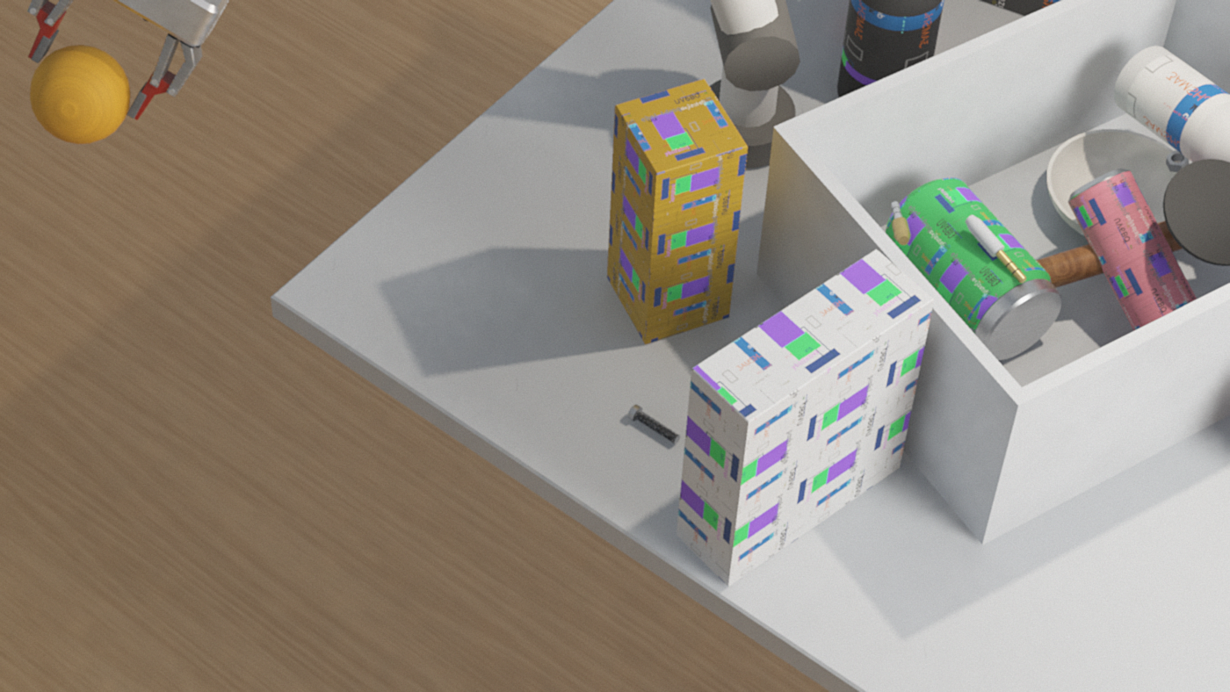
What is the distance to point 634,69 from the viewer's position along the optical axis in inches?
85.14

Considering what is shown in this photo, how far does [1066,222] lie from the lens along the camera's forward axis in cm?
206.7

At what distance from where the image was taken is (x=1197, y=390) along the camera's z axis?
188.7cm

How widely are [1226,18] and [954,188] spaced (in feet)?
0.851

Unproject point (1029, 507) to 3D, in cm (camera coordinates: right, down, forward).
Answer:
(30.4, 11.8, 186.9)

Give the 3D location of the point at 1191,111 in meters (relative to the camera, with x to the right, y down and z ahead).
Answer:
(0.444, -0.180, 1.962)

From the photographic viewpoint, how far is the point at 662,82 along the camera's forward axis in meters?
2.154

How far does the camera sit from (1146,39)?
2.077 metres

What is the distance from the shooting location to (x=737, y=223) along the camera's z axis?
1.908 m

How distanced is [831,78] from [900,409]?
1.385ft

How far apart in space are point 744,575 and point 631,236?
0.273 metres

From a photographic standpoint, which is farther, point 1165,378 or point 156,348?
point 156,348

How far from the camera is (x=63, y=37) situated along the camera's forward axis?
3.396 meters

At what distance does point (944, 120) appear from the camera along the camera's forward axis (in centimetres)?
199.6

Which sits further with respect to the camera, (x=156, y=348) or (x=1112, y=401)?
(x=156, y=348)

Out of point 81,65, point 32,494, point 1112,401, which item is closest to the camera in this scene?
point 1112,401

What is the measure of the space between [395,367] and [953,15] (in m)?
0.612
